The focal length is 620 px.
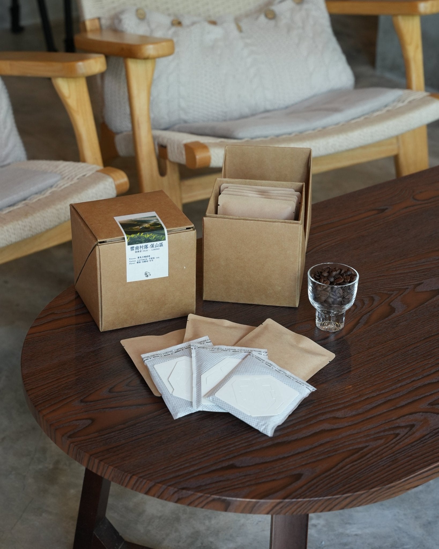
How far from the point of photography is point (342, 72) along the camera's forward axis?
2035 millimetres

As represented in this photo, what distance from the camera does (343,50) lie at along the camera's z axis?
4.15 metres

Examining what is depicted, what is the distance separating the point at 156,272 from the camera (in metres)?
0.80

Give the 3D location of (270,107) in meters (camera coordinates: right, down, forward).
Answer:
(0.16, -0.52, 1.93)

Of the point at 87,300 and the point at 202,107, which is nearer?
the point at 87,300

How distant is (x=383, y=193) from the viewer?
1.23 metres

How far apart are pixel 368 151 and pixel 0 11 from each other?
4129mm

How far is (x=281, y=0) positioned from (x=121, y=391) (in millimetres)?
1702

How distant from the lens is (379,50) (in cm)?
374

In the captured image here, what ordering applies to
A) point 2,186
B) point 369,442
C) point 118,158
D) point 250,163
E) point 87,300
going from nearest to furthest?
point 369,442 → point 87,300 → point 250,163 → point 2,186 → point 118,158

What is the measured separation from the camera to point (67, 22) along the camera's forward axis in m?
4.03

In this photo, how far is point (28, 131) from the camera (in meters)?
2.82

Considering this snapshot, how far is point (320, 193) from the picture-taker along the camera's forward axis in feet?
7.37

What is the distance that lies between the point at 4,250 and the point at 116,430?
0.72 m

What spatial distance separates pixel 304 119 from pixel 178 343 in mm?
1092

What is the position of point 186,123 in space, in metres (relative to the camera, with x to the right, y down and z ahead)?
(-0.10, -0.45, 1.85)

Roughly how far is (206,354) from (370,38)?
4.11 meters

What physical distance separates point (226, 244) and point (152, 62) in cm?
88

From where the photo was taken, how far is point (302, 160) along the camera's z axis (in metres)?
1.01

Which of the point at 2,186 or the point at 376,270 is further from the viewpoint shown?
the point at 2,186

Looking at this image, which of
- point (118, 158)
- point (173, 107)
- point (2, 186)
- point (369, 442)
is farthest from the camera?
point (118, 158)

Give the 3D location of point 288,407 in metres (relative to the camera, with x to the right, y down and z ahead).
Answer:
(0.07, 0.14, 0.67)
